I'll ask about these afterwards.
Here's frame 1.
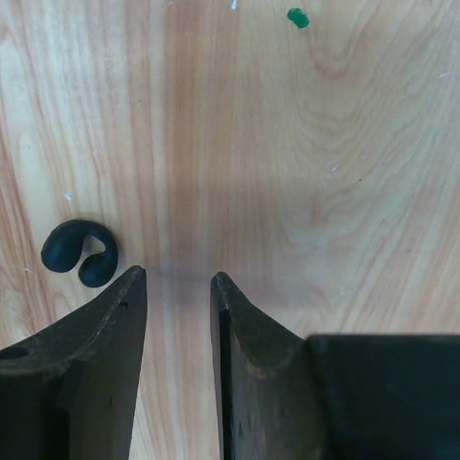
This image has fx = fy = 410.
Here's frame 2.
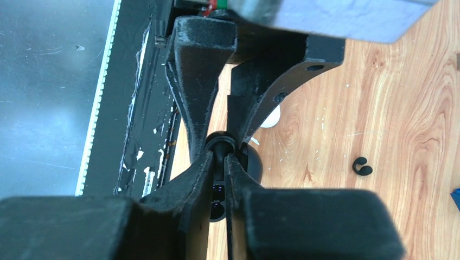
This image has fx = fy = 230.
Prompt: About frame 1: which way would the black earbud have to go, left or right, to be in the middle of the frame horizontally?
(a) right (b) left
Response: (a)

